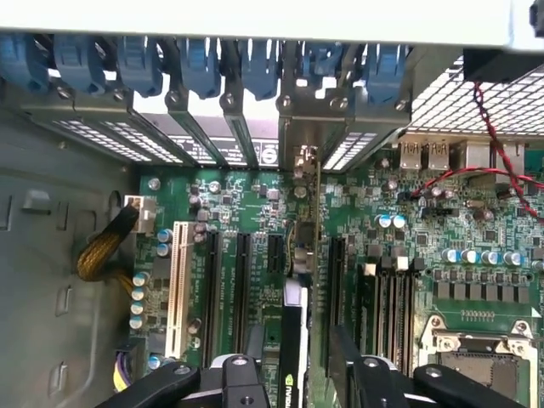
[INFO] Distance (the spot at (189, 87), the gpu at pixel (294, 340)) (millimeters): 111
[INFO] estimated depth of the gpu at pixel (294, 340) (millimeters): 147
[INFO] larger camera distance the spot at (189, 129) or the motherboard at pixel (407, 246): motherboard at pixel (407, 246)
[INFO] camera proximity the spot at (372, 275) vs the spot at (189, 87): spot at (189, 87)
[INFO] range the motherboard at pixel (407, 246) to the spot at (189, 129) (millimeters): 162
[INFO] larger camera distance the spot at (408, 120) or the spot at (438, 273): spot at (438, 273)
[INFO] the spot at (93, 16) vs the spot at (513, 119) nearer camera: spot at (93, 16)
